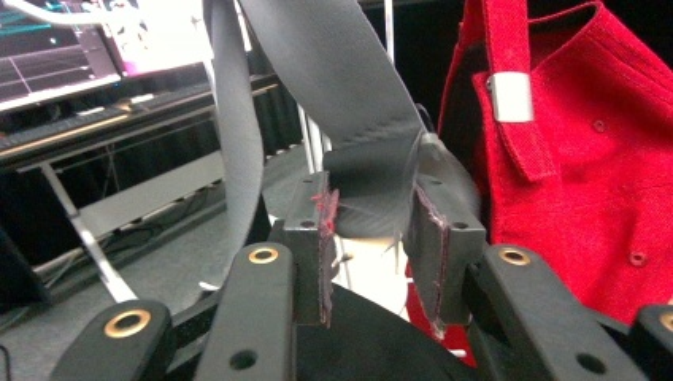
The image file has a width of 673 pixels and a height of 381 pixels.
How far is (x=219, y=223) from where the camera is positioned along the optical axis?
6.553 feet

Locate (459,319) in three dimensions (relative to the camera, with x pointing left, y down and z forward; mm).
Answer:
(-29, 31, 82)

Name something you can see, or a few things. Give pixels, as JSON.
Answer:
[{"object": "grey strap", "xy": [349, 102]}]

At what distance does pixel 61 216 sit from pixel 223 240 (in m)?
0.840

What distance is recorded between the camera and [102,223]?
153.4 centimetres

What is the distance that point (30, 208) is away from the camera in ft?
5.506

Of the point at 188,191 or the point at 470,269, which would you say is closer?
the point at 470,269

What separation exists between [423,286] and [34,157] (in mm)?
1126

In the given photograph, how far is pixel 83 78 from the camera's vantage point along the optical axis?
134.3 centimetres

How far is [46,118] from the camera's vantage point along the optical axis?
129.5 cm

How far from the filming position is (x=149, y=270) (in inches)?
66.20

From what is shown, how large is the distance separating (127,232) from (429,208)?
230.1cm

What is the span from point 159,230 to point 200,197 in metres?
0.366

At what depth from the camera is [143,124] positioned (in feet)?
3.439

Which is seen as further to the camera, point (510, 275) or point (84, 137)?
point (84, 137)

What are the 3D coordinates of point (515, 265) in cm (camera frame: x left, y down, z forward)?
(-3.6, 1.5, 6.9)

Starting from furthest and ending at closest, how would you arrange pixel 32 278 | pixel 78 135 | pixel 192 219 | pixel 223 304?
pixel 192 219
pixel 32 278
pixel 78 135
pixel 223 304

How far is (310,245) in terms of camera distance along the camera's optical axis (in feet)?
0.251
